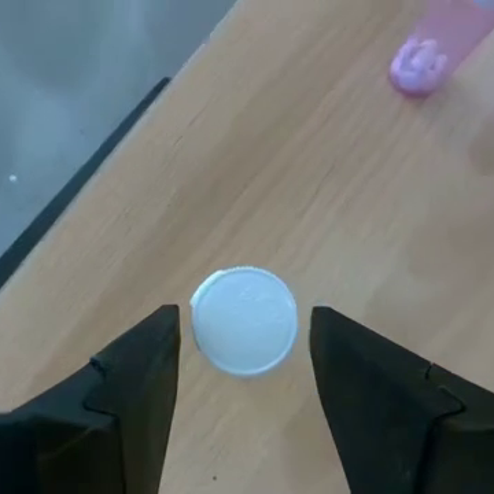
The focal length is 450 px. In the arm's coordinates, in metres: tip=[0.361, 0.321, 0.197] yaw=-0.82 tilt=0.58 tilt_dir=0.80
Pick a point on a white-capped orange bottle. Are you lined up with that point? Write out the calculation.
White-capped orange bottle: at (243, 319)
Spot straight below the gripper: (254, 328)
Error right in the image ~ -0.002 m
Error up in the image ~ 0.002 m
Image right, in the arm's axes = (cos(yaw), sin(yaw)) = (cos(-0.82), sin(-0.82)) = (0.682, -0.731)
Image up, in the arm's axes = (-sin(yaw), cos(yaw)) = (0.731, 0.682)
Move = error right * image right + error up * image up = -0.002 * (0.682, -0.731) + 0.002 * (0.731, 0.682) = (0.000, 0.003) m
Target = tip + move = (0.361, 0.321) + (0.000, 0.003) = (0.361, 0.324) m
Length of the move = sqrt(0.000**2 + 0.003**2) = 0.003 m
Lined up (within 0.02 m)? 0.003 < 0.02, so yes
